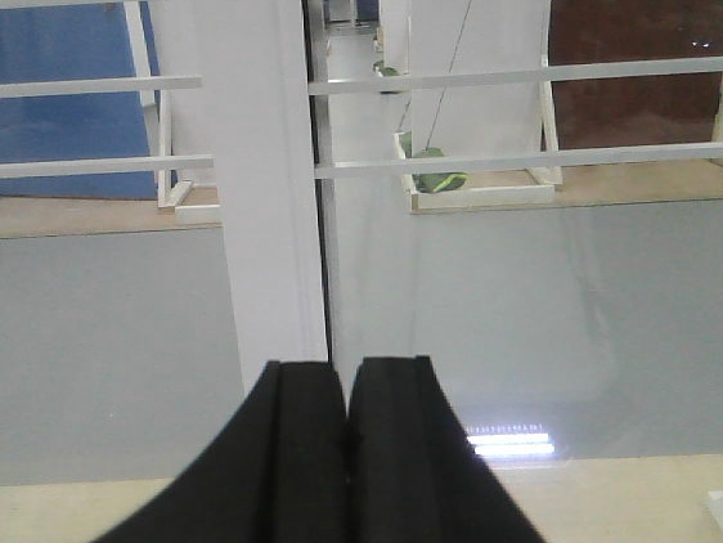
**Question:** distance camera pixel (382, 427)
**Answer:** Close to 92 millimeters.

**Question:** What distance is pixel (153, 28) from the camera at?
**Answer:** It's about 519 millimeters away.

**Question:** Find the distance between pixel (191, 198) and the camera.
**Answer:** It's 542 millimeters away.

**Question:** What is the distance between the camera and pixel (349, 90)?
**Answer:** It's roughly 480 millimeters from the lens.

**Question:** Could you estimate how far pixel (251, 79) is from the camera?
**Answer:** About 473 millimeters.

